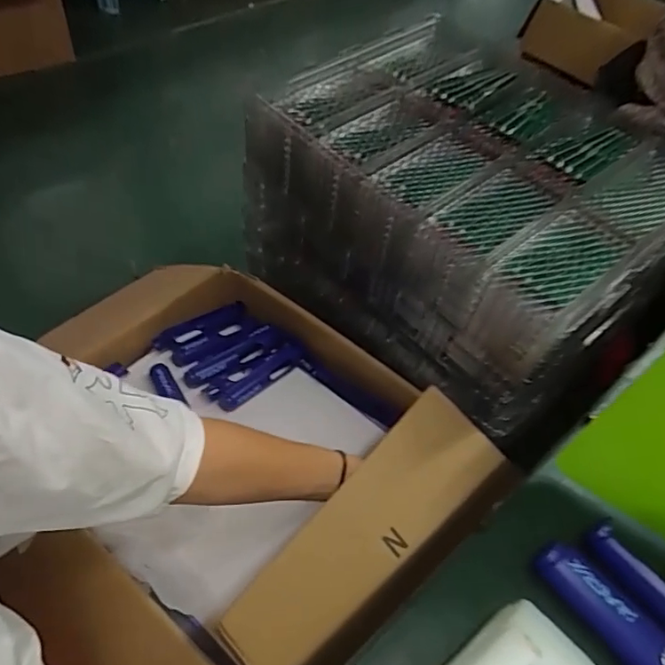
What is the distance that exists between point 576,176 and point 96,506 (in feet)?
2.366

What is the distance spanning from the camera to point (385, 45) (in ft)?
2.988

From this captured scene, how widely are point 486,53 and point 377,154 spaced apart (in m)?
0.288

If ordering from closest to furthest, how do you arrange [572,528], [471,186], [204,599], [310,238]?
[572,528] → [204,599] → [471,186] → [310,238]

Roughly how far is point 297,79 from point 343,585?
28.38 inches

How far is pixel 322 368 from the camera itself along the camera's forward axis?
842 mm

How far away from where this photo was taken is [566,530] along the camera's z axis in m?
0.398

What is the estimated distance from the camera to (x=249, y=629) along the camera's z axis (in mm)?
577

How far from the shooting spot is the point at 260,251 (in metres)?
0.947

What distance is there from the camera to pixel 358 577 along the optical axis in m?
0.562

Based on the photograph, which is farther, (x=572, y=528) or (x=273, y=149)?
(x=273, y=149)

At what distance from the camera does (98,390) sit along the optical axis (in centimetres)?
36.3

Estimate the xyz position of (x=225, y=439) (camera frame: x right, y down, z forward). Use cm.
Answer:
(-9.7, 9.7, 47.4)

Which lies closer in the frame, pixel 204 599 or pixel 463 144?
pixel 204 599

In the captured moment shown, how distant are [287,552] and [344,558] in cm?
6.6

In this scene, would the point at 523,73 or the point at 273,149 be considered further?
the point at 523,73

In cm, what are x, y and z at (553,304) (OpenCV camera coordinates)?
(25.1, -2.9, 64.1)

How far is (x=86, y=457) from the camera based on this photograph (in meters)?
0.328

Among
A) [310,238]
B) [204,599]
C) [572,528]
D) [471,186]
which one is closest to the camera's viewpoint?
[572,528]

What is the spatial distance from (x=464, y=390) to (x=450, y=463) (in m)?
0.134

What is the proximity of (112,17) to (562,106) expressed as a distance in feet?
7.529

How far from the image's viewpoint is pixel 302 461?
1.754ft

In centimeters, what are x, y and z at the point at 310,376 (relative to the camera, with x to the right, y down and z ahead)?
(-3.7, 7.3, 84.7)
